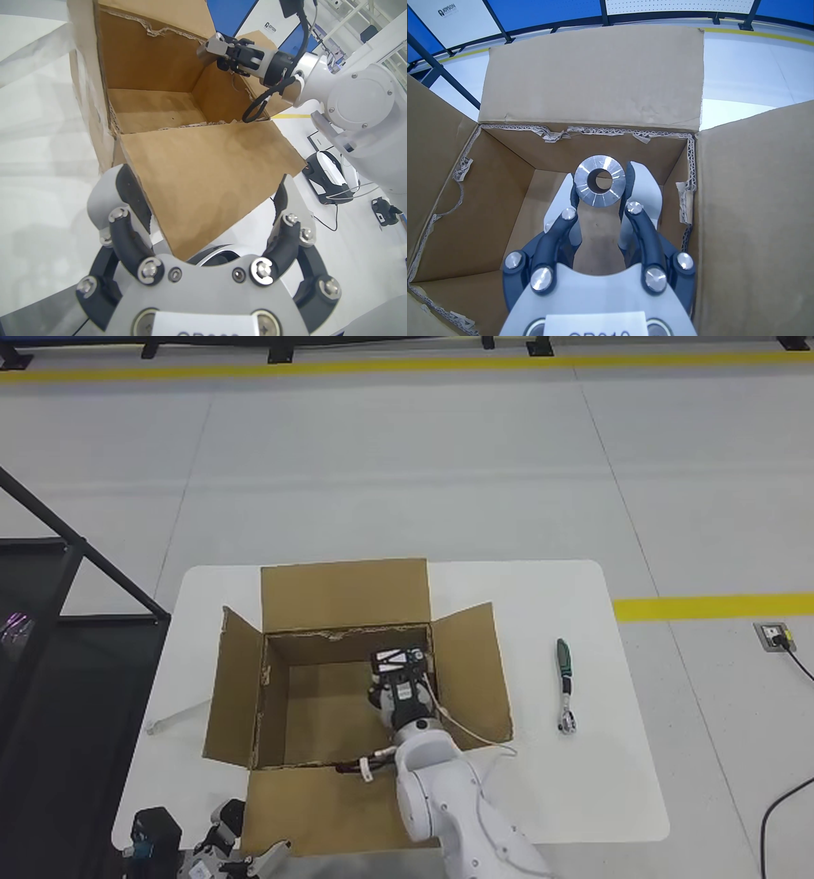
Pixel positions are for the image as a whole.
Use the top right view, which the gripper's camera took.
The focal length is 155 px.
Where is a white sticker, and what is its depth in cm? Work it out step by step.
Location: (596, 321)
Edges: (544, 323), (647, 323)
Apparent span = 647 - 544 = 103 px
Real span ≈ 3.5 cm
Distance = focal length · real span / apparent span = 155 · 3.5 / 103 = 5.3 cm
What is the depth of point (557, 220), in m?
0.086
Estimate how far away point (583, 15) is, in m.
1.720
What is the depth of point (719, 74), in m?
1.242
